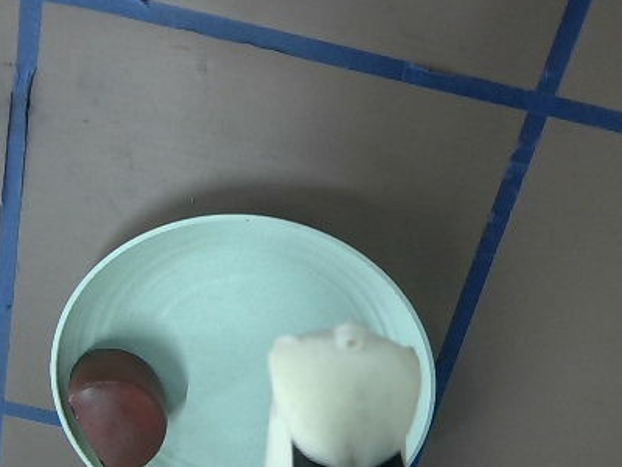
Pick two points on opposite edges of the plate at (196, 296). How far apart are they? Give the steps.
Real size: about 19.5 cm
Edges: (64, 431), (405, 296)
Apparent size = sqrt((405 - 64)^2 + (431 - 296)^2) = 367 px
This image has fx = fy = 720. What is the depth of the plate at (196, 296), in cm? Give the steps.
Depth = focal length * real size / apparent size = 720 * 19.5 / 367 = 38.3 cm
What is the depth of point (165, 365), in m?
0.39
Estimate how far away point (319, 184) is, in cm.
35.6
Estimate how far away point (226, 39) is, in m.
0.33
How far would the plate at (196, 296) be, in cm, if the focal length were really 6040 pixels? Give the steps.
Depth = focal length * real size / apparent size = 6040 * 19.5 / 367 = 320.9 cm
